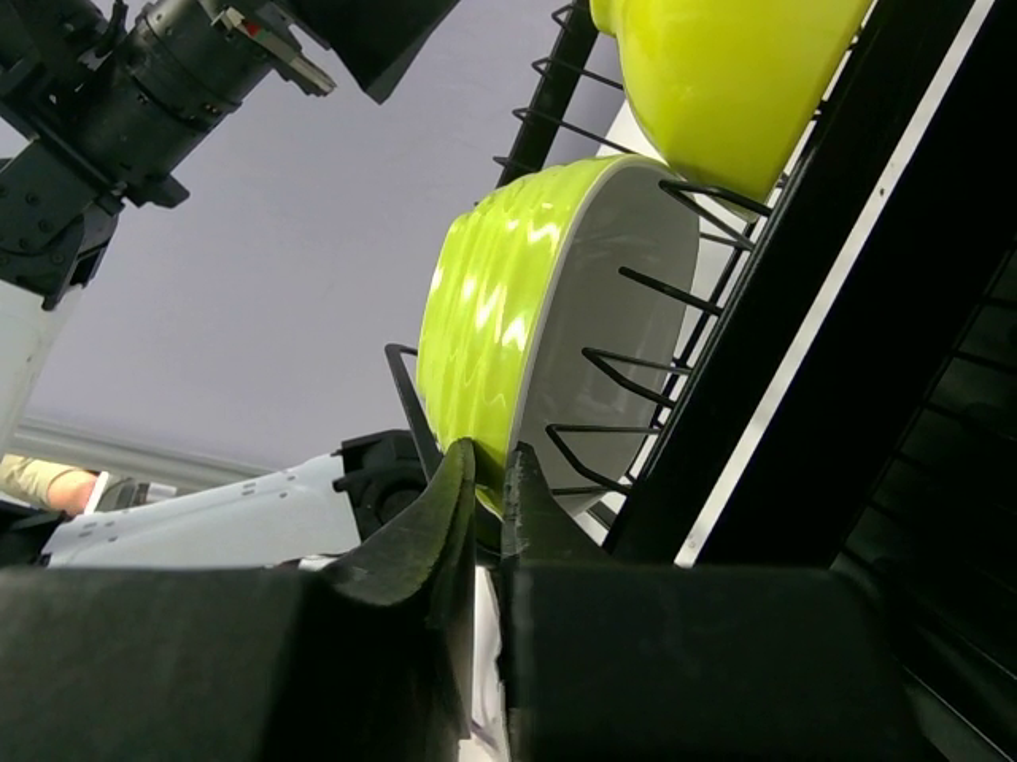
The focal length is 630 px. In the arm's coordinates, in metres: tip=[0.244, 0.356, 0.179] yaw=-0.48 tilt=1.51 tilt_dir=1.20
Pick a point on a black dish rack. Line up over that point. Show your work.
Black dish rack: pixel (877, 507)
Spot straight below the gripper: (655, 492)
Error right in the picture ~ -0.008 m (as if seen from straight overhead; perspective puts the point's pixel right of the landing spot)
Error up in the picture ~ 0.020 m (as if seen from straight overhead; perspective puts the point's pixel below the landing spot)
Picture right, in the arm's axes = (cos(yaw), sin(yaw)) = (cos(-0.48), sin(-0.48)) = (0.887, -0.462)
Picture up, in the arm's axes = (-sin(yaw), cos(yaw)) = (0.462, 0.887)
Move = error right * picture right + error up * picture up = -0.008 * (0.887, -0.462) + 0.020 * (0.462, 0.887) = (0.002, 0.021) m
Target = tip + move = (0.244, 0.356) + (0.002, 0.021) = (0.246, 0.377) m
Length of the move = sqrt(0.002**2 + 0.021**2) = 0.021 m
Lined up to begin with (within 0.02 m)? 0.021 >= 0.02, so no
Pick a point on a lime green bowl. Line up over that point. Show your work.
Lime green bowl: pixel (506, 250)
Spot straight below the gripper: (655, 492)
Error right in the picture ~ 0.024 m (as if seen from straight overhead; perspective puts the point's pixel left of the landing spot)
Error up in the picture ~ 0.041 m
Picture right, in the arm's axes = (cos(yaw), sin(yaw)) = (cos(-0.48), sin(-0.48)) = (0.887, -0.462)
Picture up, in the arm's axes = (-sin(yaw), cos(yaw)) = (0.462, 0.887)
Move = error right * picture right + error up * picture up = 0.024 * (0.887, -0.462) + 0.041 * (0.462, 0.887) = (0.040, 0.025) m
Target = tip + move = (0.244, 0.356) + (0.040, 0.025) = (0.284, 0.381) m
Length of the move = sqrt(0.040**2 + 0.025**2) = 0.047 m
Lined up to begin with (within 0.02 m)? 0.047 >= 0.02, so no
